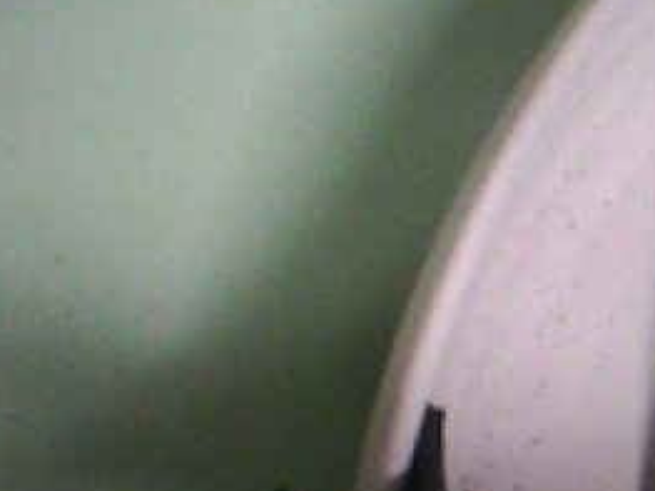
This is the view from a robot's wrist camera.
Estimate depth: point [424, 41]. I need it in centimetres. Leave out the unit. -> 15.4
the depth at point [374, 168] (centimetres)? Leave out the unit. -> 15.0
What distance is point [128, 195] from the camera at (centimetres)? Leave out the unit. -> 13.5
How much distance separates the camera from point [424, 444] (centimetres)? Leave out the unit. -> 12.1
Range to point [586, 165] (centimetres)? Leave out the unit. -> 15.4
